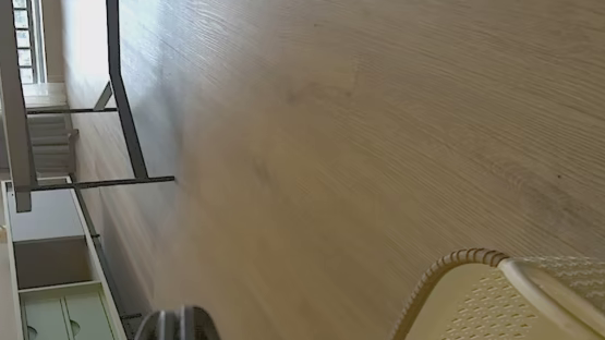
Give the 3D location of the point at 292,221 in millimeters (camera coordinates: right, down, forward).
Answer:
(-19, 96, 1011)

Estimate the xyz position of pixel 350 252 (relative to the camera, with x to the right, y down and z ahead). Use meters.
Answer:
(0.070, 0.128, 0.860)

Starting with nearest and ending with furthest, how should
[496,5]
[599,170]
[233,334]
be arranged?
[599,170] < [496,5] < [233,334]

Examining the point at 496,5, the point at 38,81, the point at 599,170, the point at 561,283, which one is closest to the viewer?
the point at 561,283

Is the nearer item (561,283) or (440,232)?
(561,283)

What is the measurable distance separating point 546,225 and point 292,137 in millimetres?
502

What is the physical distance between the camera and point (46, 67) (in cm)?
350.7

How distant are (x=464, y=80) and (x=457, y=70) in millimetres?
18

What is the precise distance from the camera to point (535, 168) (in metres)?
0.60

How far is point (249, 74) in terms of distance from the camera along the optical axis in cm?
115.7

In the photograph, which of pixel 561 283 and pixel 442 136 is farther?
pixel 442 136

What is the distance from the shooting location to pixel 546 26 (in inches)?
23.14

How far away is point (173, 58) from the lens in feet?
5.17

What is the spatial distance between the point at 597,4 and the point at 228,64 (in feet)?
2.69

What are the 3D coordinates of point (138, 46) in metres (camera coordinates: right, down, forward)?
(-0.583, -0.446, 1.934)

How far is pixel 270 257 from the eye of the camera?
109.4 centimetres

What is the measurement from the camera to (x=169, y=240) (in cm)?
167.4

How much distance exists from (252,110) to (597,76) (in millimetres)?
694

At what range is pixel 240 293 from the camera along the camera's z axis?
4.022ft

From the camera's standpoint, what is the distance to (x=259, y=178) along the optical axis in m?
1.12

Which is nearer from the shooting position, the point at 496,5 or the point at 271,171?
the point at 496,5

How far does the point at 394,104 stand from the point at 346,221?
19.7 cm

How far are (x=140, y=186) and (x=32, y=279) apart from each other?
73.1cm
